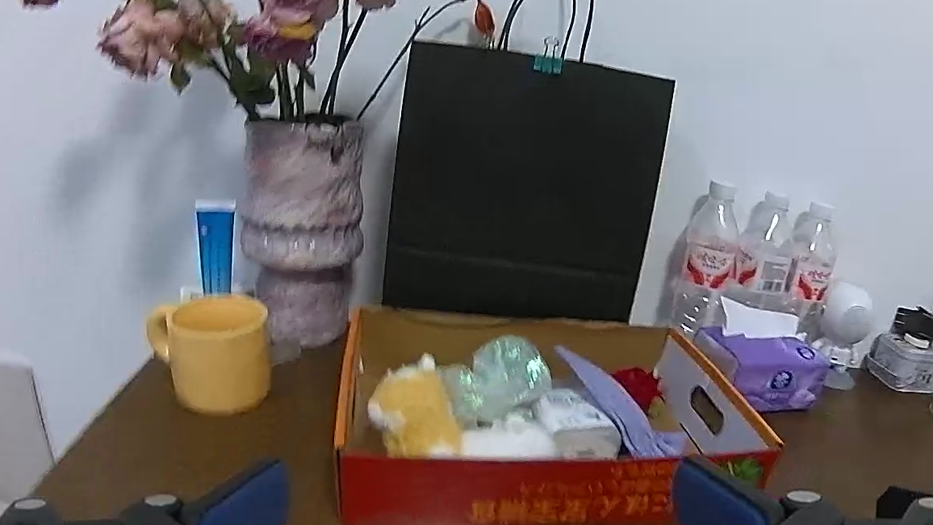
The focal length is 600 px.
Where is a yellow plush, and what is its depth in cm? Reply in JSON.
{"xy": [409, 408], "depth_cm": 39.8}
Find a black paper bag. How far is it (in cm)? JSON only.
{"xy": [526, 178], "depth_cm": 55.7}
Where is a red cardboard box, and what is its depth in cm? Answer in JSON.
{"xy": [382, 492], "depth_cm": 37.2}
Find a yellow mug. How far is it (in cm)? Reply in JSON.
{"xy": [212, 342], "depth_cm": 46.7}
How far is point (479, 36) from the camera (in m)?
0.61
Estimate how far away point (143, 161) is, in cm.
65.6
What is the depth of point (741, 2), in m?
0.59
